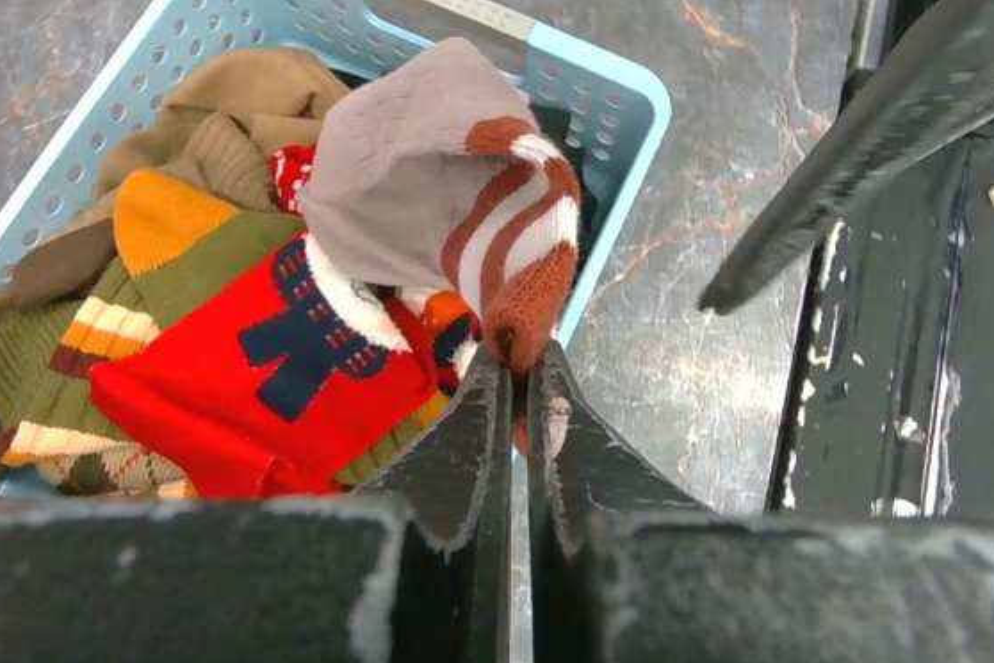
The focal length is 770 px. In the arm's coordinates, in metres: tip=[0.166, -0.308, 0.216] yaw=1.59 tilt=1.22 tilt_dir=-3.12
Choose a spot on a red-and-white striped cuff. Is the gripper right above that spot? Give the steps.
Red-and-white striped cuff: pixel (526, 241)
Going straight down, the gripper lands at: (522, 353)
Offset right in the image ≈ 0.001 m
Offset up in the image ≈ 0.016 m
Image right, in the arm's axes = (cos(yaw), sin(yaw)) = (cos(1.59), sin(1.59)) = (-0.019, 1.000)
Image up, in the arm's axes = (-sin(yaw), cos(yaw)) = (-1.000, -0.019)
Move = offset right × image right + offset up × image up = 0.001 × (-0.019, 1.000) + 0.016 × (-1.000, -0.019) = (-0.016, 0.001) m
Goal = tip + move = (0.166, -0.308) + (-0.016, 0.001) = (0.150, -0.307) m
Distance to move = √((-0.016)² + 0.001²) = 0.016 m
Lined up (within 0.02 m)? 0.016 < 0.02, so yes
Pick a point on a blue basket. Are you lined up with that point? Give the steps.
Blue basket: pixel (602, 77)
Going straight down, the gripper lands at: (522, 353)
Offset right in the image ≈ 0.030 m
Offset up in the image ≈ 0.135 m
Image right, in the arm's axes = (cos(yaw), sin(yaw)) = (cos(1.59), sin(1.59)) = (-0.019, 1.000)
Image up, in the arm's axes = (-sin(yaw), cos(yaw)) = (-1.000, -0.019)
Move = offset right × image right + offset up × image up = 0.030 × (-0.019, 1.000) + 0.135 × (-1.000, -0.019) = (-0.136, 0.027) m
Goal = tip + move = (0.166, -0.308) + (-0.136, 0.027) = (0.030, -0.281) m
Distance to move = √((-0.136)² + 0.027²) = 0.139 m
Lined up (within 0.02 m)? 0.139 ≥ 0.02, so no
